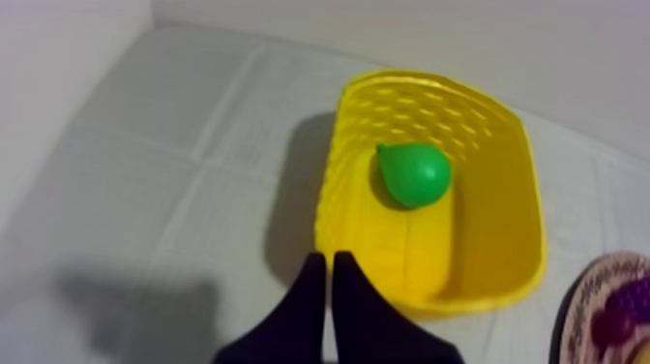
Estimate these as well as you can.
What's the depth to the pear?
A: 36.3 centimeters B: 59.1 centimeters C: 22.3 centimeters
A: 36.3 centimeters
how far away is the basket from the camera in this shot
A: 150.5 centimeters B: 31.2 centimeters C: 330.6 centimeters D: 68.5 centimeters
B: 31.2 centimeters
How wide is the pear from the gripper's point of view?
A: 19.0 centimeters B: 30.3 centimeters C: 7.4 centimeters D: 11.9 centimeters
C: 7.4 centimeters
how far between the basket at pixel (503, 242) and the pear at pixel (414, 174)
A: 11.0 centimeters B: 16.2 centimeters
A: 11.0 centimeters
